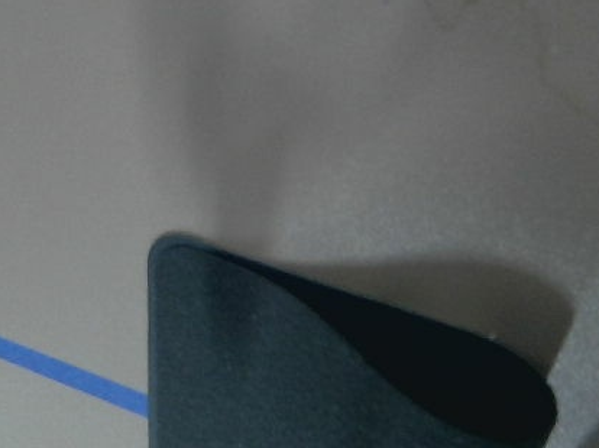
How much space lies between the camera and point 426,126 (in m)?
0.124

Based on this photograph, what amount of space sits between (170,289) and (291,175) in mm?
44

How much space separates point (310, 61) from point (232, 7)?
1.8 centimetres

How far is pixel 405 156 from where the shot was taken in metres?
0.129

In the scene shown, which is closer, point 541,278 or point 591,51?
point 591,51

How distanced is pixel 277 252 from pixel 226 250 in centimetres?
1.3

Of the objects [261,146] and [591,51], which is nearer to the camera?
[591,51]

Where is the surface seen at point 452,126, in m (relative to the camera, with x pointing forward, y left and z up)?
(0.123, -0.027, 0.018)

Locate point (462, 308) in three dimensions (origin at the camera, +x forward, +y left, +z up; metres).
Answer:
(0.140, -0.034, -0.018)

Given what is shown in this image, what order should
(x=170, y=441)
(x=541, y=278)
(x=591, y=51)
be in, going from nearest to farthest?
(x=591, y=51)
(x=541, y=278)
(x=170, y=441)

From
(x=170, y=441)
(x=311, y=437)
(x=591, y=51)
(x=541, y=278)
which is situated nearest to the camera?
(x=591, y=51)

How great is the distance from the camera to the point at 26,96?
6.11 inches

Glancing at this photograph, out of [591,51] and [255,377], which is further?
[255,377]

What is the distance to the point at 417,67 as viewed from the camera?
12.0cm

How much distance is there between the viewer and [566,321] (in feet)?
0.435

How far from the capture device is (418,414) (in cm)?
13.4

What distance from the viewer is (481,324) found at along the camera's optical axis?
0.459 ft

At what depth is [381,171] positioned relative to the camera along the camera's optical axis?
13.2cm

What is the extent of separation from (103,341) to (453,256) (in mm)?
106

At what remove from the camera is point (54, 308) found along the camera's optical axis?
189mm

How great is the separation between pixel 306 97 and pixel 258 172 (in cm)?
2.1

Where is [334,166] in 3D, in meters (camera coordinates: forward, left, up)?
(0.135, -0.007, 0.011)

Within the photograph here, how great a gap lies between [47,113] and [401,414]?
10.5 cm
